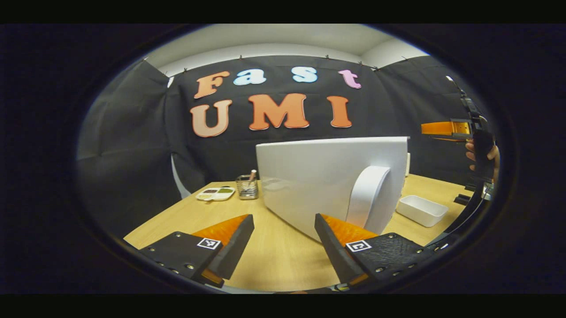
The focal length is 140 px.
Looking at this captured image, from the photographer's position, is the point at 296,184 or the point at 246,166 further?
the point at 246,166

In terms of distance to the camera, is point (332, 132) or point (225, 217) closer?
point (225, 217)

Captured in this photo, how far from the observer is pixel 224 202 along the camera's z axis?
497 mm

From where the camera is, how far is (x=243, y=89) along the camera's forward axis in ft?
2.787

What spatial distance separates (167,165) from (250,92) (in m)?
0.869

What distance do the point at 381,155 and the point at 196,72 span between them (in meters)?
1.400

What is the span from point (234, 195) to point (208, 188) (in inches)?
6.90

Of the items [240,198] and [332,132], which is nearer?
[240,198]

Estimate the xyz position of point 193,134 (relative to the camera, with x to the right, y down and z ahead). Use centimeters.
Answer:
(-65.1, -21.7, 85.8)

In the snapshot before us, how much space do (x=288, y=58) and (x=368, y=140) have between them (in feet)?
3.832

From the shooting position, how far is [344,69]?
2.908 ft

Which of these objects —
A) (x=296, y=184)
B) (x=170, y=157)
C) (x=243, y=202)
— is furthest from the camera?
(x=170, y=157)

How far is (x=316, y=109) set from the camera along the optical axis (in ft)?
2.940

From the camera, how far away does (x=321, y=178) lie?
197 mm

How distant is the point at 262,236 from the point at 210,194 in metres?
0.378

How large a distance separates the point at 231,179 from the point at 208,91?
79.1 centimetres

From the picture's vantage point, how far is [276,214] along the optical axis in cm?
39.0

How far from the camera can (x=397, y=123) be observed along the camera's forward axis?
37.04 inches

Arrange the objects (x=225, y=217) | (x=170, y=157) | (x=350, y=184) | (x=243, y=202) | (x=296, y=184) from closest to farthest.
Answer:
(x=350, y=184) < (x=296, y=184) < (x=225, y=217) < (x=243, y=202) < (x=170, y=157)

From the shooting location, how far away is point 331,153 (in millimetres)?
175

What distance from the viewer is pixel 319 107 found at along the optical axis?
0.896 metres

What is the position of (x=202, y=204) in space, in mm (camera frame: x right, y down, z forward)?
(-314, 191, 459)

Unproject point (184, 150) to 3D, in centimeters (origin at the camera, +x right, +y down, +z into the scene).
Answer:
(-75.9, -9.6, 89.2)
